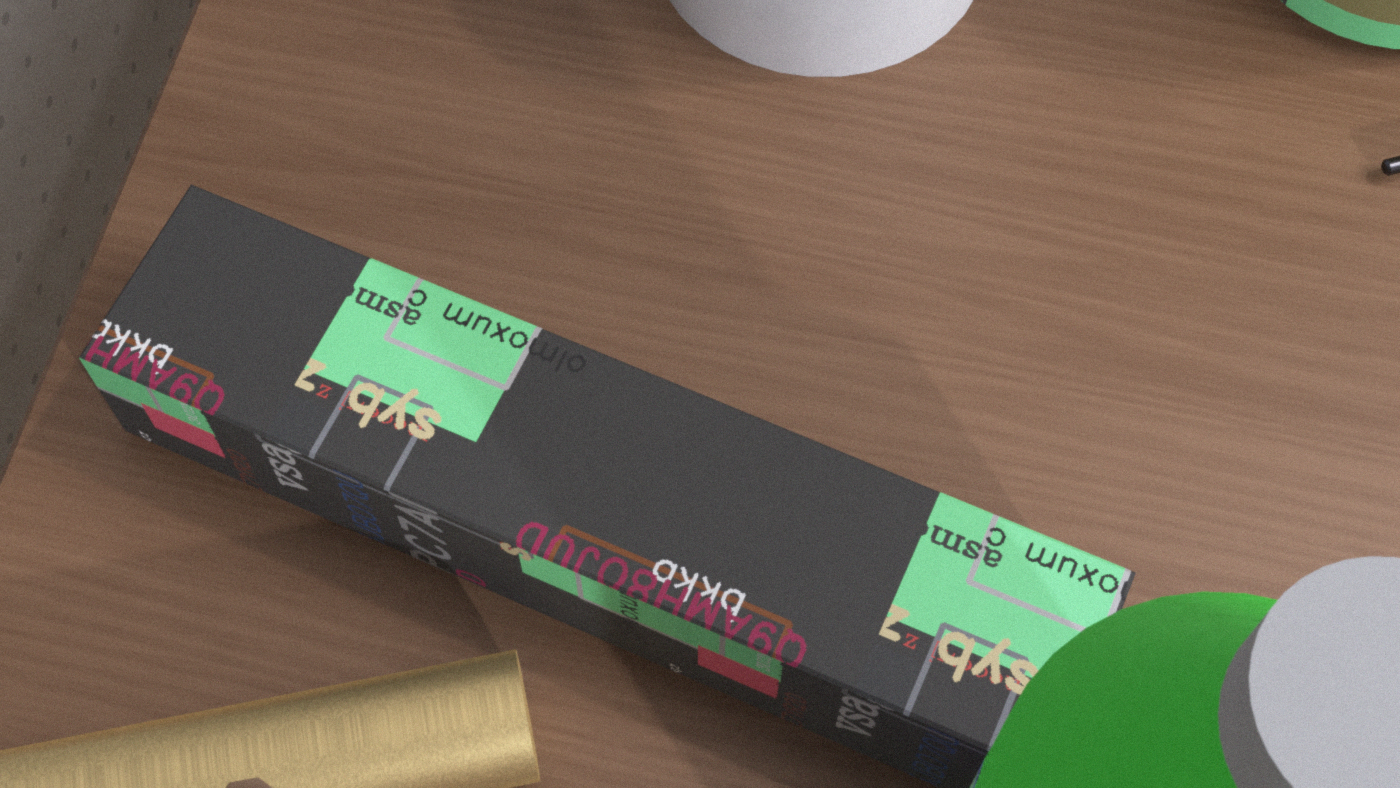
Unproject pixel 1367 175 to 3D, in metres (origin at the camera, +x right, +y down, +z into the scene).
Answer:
(0.156, -0.051, 0.468)

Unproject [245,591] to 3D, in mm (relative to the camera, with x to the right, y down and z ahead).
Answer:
(-96, 42, 423)

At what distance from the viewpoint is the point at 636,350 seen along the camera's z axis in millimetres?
448

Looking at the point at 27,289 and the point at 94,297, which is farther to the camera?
the point at 27,289

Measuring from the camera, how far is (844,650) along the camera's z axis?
37.9 cm

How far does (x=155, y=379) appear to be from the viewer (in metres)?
0.402

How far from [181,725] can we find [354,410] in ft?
0.228

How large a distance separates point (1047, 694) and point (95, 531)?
0.800 feet

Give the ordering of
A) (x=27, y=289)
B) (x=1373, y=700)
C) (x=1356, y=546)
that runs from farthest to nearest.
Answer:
(x=27, y=289) > (x=1356, y=546) > (x=1373, y=700)

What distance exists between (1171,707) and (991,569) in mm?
154

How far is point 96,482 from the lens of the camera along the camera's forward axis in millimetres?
434

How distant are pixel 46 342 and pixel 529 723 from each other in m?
0.375

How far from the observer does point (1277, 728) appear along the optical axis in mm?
199

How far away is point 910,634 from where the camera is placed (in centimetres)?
38.0

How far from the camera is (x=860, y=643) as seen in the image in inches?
14.93

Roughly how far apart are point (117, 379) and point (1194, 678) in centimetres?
25.1

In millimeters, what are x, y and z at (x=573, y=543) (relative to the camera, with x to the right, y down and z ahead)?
(-25, 29, 388)

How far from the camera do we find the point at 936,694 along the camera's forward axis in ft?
1.231

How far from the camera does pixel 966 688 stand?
37.6 centimetres

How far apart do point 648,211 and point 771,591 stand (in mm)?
116

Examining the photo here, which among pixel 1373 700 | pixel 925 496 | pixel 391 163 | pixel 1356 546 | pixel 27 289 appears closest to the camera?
pixel 1373 700

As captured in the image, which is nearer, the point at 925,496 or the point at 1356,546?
the point at 925,496

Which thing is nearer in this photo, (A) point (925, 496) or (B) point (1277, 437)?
(A) point (925, 496)
